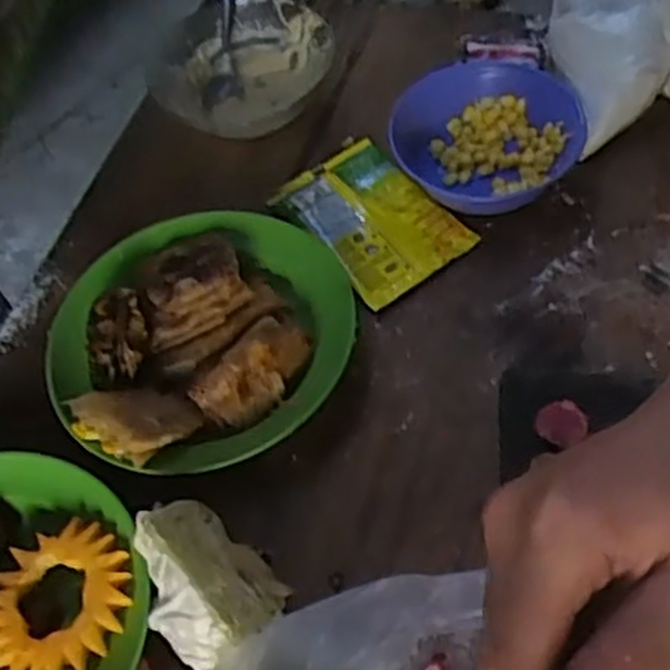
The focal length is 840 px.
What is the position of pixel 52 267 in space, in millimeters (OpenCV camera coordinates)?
(-243, -58, 732)

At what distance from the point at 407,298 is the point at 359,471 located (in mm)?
150

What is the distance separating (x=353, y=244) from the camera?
2.259ft

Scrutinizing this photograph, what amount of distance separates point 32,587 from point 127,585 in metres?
0.062

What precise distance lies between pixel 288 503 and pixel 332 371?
0.106 m

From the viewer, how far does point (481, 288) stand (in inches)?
25.69

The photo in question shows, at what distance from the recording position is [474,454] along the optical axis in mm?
573

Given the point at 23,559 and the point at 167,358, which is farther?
the point at 167,358

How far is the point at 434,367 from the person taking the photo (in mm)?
612

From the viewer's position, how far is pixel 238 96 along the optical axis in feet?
2.701

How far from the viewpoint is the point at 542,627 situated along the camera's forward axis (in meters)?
0.216

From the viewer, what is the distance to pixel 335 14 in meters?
0.911

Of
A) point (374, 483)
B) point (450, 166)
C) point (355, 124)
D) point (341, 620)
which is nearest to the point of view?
point (341, 620)

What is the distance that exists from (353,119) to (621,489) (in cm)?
66.8

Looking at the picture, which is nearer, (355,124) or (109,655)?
(109,655)

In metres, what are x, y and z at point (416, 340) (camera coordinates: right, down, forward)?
(0.061, 0.004, 0.629)

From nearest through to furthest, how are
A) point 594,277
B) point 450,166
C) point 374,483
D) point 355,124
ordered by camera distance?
point 374,483 → point 594,277 → point 450,166 → point 355,124

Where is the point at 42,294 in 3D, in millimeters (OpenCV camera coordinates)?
(-247, -34, 718)

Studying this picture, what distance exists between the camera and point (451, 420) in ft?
1.936

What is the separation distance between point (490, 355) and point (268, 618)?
24.7cm

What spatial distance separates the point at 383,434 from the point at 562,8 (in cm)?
40.6

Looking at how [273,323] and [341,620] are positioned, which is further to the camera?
[273,323]

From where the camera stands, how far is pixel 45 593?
54.1 cm
